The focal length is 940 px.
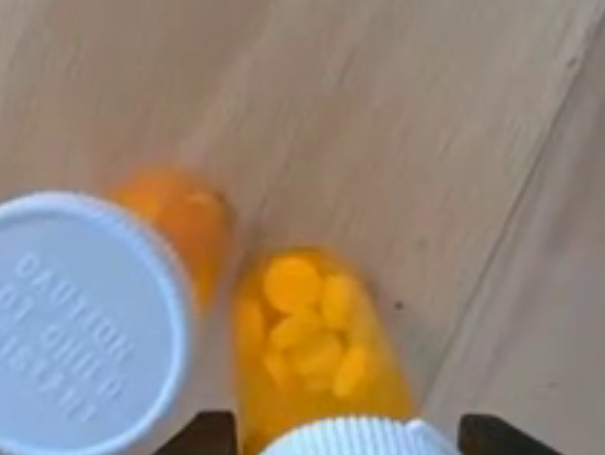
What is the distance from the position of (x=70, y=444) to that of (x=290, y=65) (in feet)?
0.241

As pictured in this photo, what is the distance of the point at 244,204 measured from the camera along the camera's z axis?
148 mm

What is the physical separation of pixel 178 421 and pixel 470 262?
0.177 ft

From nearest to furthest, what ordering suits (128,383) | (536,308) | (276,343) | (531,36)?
(128,383) → (276,343) → (531,36) → (536,308)

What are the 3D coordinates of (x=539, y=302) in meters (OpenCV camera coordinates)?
(0.075, 0.024, 0.300)

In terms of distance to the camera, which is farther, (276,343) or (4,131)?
(4,131)

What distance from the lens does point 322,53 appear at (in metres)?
0.144

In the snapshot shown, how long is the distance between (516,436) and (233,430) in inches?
1.19

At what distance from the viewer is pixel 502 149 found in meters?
0.145

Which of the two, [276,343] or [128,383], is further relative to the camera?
[276,343]

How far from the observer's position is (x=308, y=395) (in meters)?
0.104

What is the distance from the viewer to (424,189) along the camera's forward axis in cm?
14.7

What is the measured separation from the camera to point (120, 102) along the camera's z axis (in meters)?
0.146

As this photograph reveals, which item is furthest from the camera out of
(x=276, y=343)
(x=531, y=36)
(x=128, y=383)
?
(x=531, y=36)

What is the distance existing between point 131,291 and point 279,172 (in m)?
0.061

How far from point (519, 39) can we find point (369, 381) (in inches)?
2.50

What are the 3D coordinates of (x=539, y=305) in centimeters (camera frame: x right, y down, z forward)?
(7.5, 2.5, 30.0)

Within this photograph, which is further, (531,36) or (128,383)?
(531,36)

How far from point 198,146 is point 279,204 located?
0.051ft

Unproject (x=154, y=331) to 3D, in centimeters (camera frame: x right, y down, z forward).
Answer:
(-1.4, 1.0, 8.9)

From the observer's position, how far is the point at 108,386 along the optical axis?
9.0 cm

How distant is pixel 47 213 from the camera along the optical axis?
0.289ft

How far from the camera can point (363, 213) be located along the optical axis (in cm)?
14.7
